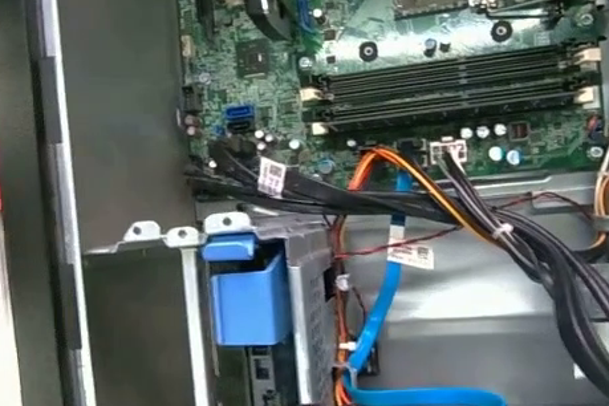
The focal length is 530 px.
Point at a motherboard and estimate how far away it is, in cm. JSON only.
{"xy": [349, 27], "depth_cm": 31.7}
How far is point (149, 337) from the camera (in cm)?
27.6
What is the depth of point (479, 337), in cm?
32.3
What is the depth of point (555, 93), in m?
0.283
